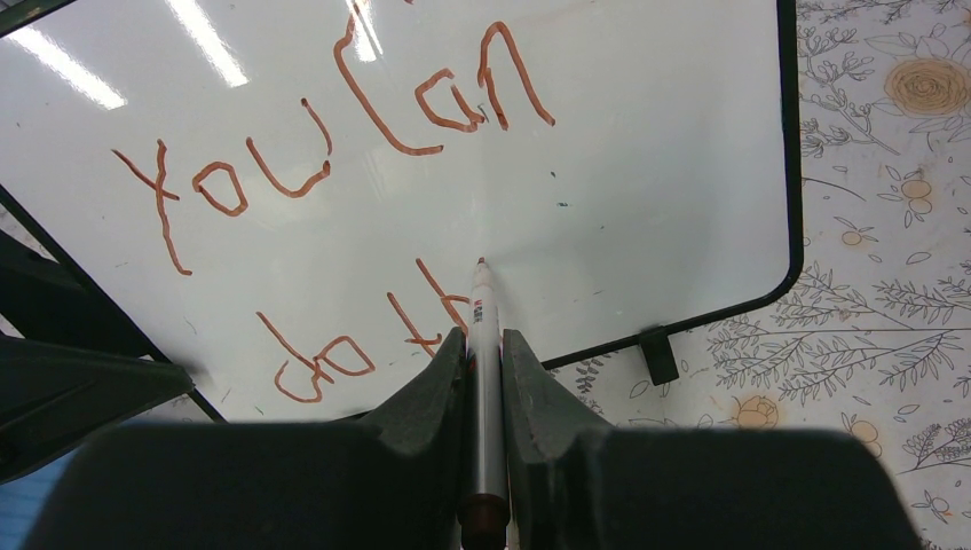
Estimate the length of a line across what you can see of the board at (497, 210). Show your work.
Real size ≈ 30.5 cm
Edges: (26, 210), (788, 210)
Apparent size = 788 - 26 = 762 px
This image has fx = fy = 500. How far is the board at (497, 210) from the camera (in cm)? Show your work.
Distance from the camera = focal length × real size / apparent size = 500 × 30.5 / 762 = 20.0 cm
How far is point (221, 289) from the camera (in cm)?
21.7
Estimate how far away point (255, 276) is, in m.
0.213
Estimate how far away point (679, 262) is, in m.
0.211
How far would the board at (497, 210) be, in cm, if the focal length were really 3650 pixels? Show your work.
Distance from the camera = focal length × real size / apparent size = 3650 × 30.5 / 762 = 146.1 cm
